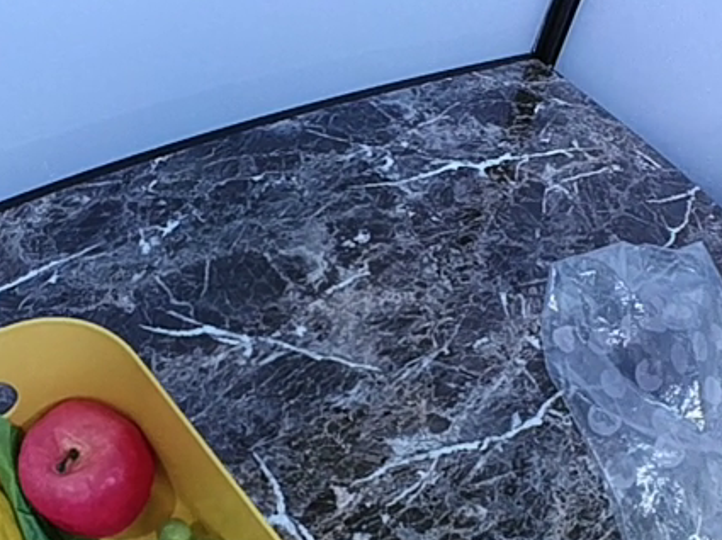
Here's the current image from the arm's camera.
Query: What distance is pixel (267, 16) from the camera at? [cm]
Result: Approx. 51.0 centimeters
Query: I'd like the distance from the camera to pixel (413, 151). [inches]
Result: Approx. 22.6 inches
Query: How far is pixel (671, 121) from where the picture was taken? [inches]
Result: Approx. 28.4 inches
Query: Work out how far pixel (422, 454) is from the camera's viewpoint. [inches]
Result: Approx. 14.6 inches
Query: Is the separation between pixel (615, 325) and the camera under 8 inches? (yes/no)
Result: No
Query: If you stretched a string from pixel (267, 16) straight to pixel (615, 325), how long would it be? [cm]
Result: Approx. 42.3 centimeters
